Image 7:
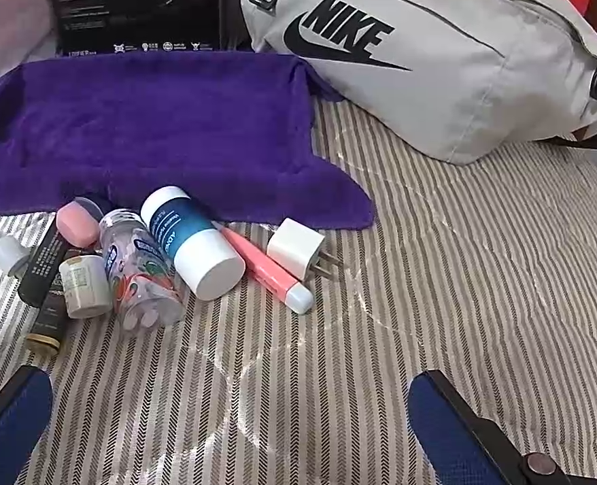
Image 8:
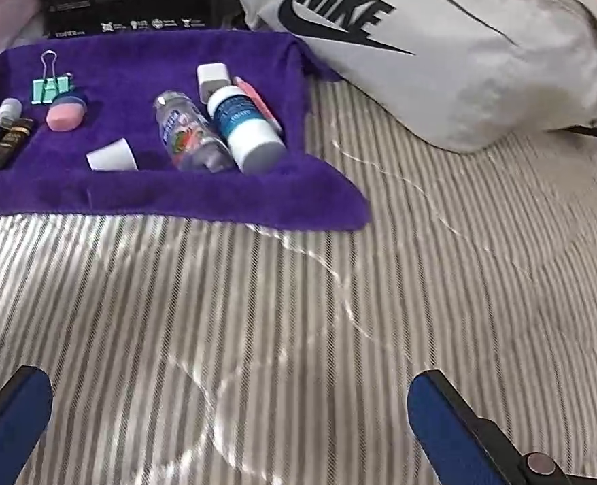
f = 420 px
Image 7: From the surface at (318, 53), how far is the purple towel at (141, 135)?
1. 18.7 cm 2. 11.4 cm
1
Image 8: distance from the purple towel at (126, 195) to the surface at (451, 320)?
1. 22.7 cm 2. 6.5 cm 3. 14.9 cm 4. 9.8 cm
1
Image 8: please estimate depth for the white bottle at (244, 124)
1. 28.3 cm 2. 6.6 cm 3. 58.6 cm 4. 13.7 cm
1
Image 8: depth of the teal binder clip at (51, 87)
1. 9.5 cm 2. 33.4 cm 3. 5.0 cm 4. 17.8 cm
2
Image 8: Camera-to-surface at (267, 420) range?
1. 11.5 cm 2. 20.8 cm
2
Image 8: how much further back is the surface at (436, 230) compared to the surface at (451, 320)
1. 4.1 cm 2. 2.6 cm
1
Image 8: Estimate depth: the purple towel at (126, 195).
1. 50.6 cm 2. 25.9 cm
2
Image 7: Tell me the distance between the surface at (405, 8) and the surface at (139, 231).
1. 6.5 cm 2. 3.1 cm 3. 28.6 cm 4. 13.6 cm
3
